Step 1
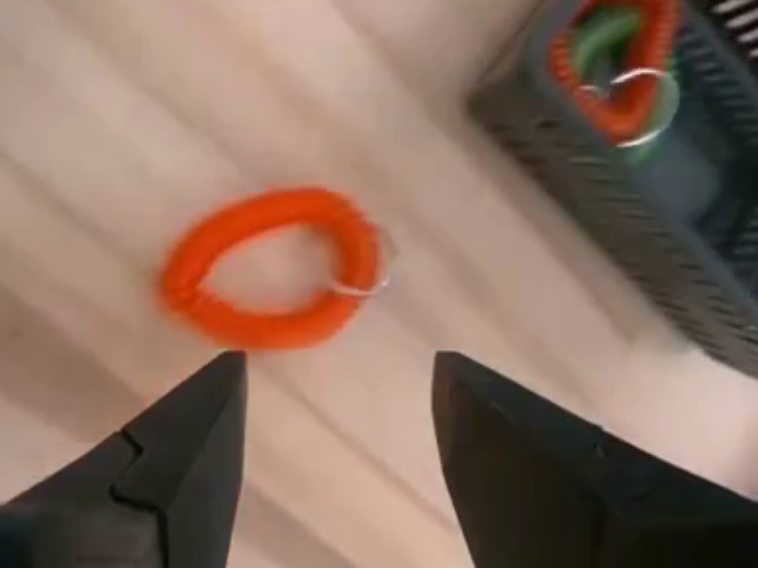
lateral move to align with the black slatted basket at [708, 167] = 5.3 in right.
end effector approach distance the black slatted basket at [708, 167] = 4.8 in.
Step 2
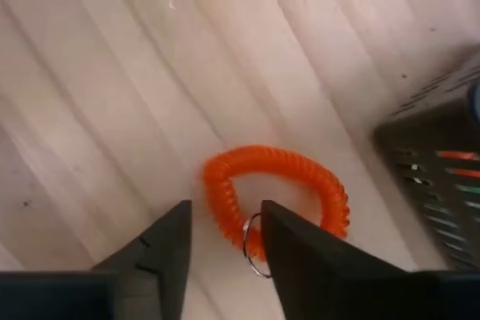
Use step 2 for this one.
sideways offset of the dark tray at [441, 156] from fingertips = 2.7 in right.
